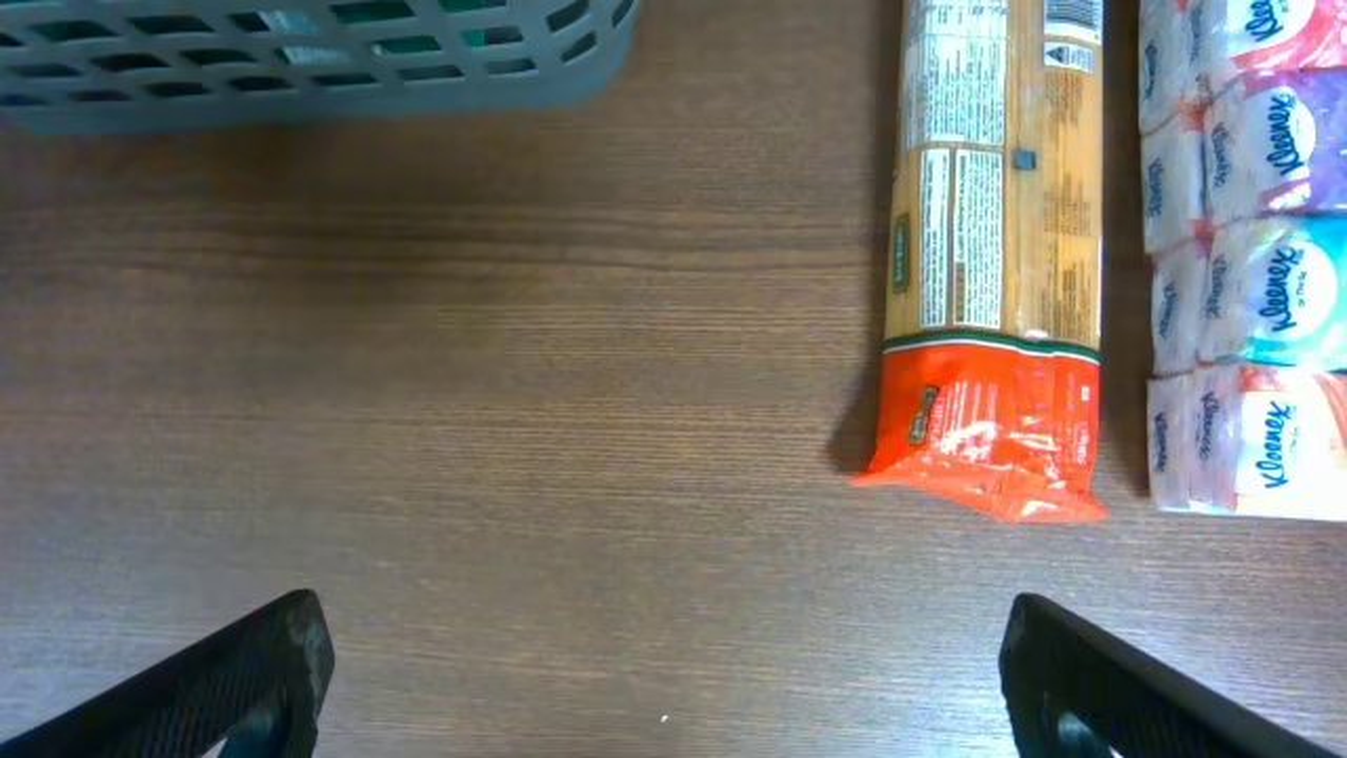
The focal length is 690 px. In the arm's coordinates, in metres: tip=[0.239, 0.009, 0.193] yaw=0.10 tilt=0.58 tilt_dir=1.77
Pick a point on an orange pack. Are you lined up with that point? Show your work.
Orange pack: at (990, 401)
Spot straight below the gripper: (701, 529)
Gap right in the picture ≈ 0.110 m
Gap up in the picture ≈ 0.051 m
Picture right, in the arm's axes = (cos(yaw), sin(yaw)) = (cos(0.10), sin(0.10)) = (0.995, 0.100)
Picture up, in the arm's axes = (-sin(yaw), cos(yaw)) = (-0.100, 0.995)
Move = gap right × picture right + gap up × picture up = 0.110 × (0.995, 0.100) + 0.051 × (-0.100, 0.995) = (0.104, 0.062) m
Goal = tip + move = (0.239, 0.009) + (0.104, 0.062) = (0.343, 0.071) m
Distance to move = √(0.104² + 0.062²) = 0.121 m
Lined up (within 0.02 m)? 0.121 ≥ 0.02, so no
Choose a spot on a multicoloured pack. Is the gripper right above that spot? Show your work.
Multicoloured pack: at (1274, 304)
Spot straight below the gripper: (701, 529)
Gap right in the picture ≈ 0.198 m
Gap up in the picture ≈ 0.082 m
Picture right, in the arm's axes = (cos(yaw), sin(yaw)) = (cos(0.10), sin(0.10)) = (0.995, 0.100)
Picture up, in the arm's axes = (-sin(yaw), cos(yaw)) = (-0.100, 0.995)
Move = gap right × picture right + gap up × picture up = 0.198 × (0.995, 0.100) + 0.082 × (-0.100, 0.995) = (0.189, 0.101) m
Goal = tip + move = (0.239, 0.009) + (0.189, 0.101) = (0.428, 0.110) m
Distance to move = √(0.189² + 0.101²) = 0.214 m
Lined up (within 0.02 m)? 0.214 ≥ 0.02, so no
